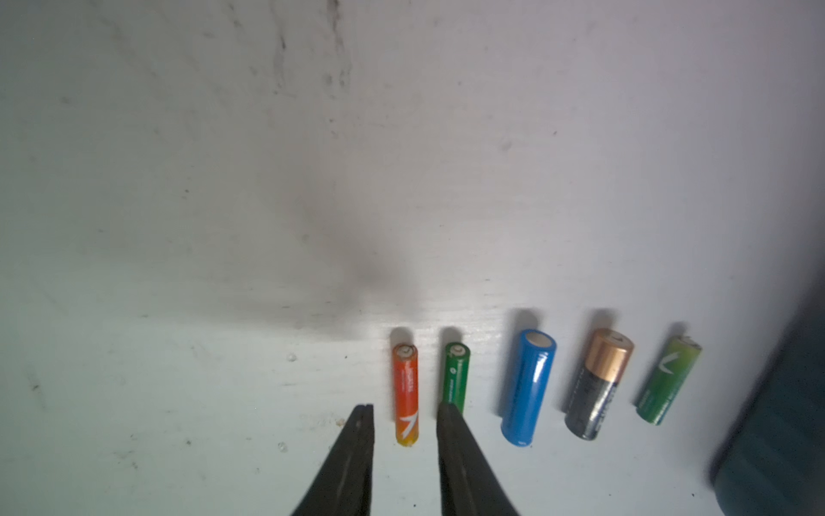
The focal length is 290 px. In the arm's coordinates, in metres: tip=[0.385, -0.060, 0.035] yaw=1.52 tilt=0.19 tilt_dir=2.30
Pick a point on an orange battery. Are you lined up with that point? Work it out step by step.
Orange battery: at (406, 393)
Where the gripper would land: (403, 379)
Gap right in the picture ≈ 0.001 m
Gap up in the picture ≈ -0.006 m
Picture right, in the arm's axes = (cos(yaw), sin(yaw)) = (cos(1.52), sin(1.52)) = (0.051, 0.999)
Picture up, in the arm's axes = (-sin(yaw), cos(yaw)) = (-0.999, 0.051)
Move = gap right × picture right + gap up × picture up = 0.001 × (0.051, 0.999) + (-0.006) × (-0.999, 0.051) = (0.006, 0.001) m
Target = tip + move = (0.385, -0.060) + (0.006, 0.001) = (0.391, -0.059) m
Distance to move = √(0.006² + 0.001²) = 0.006 m
Lined up (within 0.02 m)? 0.006 < 0.02, so yes
